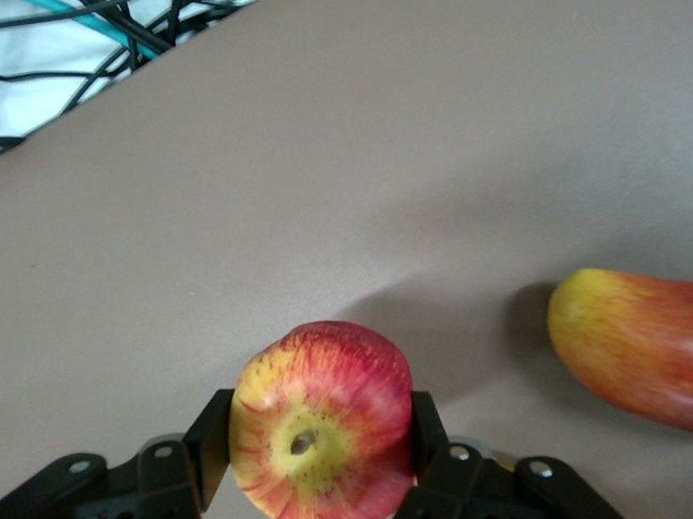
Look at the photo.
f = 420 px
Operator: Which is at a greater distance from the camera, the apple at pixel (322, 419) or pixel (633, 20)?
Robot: pixel (633, 20)
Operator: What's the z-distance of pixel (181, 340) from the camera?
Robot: 10.4 inches
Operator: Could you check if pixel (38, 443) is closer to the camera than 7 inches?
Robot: no
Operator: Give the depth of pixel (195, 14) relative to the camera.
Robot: 10.6 inches
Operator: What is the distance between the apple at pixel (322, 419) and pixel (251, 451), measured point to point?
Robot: 1.0 inches
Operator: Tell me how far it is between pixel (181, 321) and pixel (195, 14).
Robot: 7.7 inches
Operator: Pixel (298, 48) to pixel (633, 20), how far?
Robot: 7.1 inches
